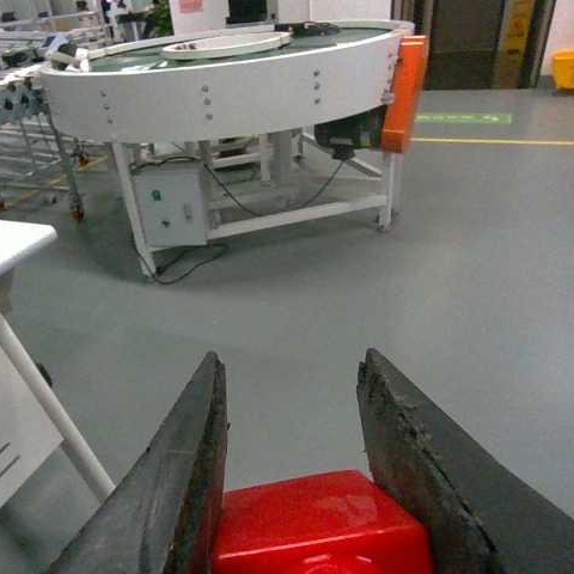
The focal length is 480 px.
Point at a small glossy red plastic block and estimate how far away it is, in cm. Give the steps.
Position in the image: (329, 523)
Edges: (220, 521), (417, 521)
Size in pixels = 417 - 220 = 197 px
Actual size: about 3.1 cm
Distance from the camera = focal length * actual size / size in pixels = 480 * 3.1 / 197 = 7.6 cm
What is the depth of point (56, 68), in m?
2.10
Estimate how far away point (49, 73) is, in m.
1.89
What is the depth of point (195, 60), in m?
2.14
